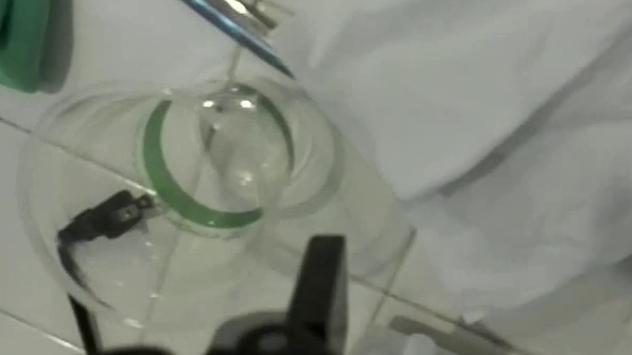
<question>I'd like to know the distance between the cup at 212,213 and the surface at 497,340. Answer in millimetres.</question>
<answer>159 mm</answer>
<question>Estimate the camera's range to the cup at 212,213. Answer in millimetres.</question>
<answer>408 mm</answer>
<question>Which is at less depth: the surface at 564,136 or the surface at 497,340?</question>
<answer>The surface at 564,136</answer>
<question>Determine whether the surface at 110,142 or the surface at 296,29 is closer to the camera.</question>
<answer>The surface at 296,29</answer>
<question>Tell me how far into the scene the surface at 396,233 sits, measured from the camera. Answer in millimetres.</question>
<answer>382 mm</answer>
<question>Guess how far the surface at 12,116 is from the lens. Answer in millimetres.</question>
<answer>420 mm</answer>
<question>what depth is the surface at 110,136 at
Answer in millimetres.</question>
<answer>408 mm</answer>
